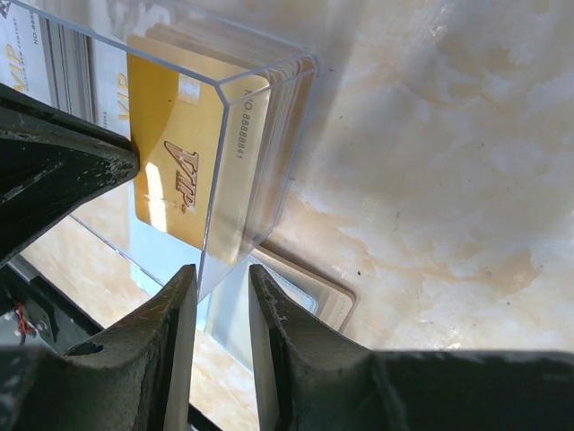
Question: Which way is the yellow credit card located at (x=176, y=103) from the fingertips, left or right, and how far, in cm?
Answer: 1.6 centimetres to the left

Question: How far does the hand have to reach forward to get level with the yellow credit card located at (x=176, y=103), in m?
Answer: 0.040 metres

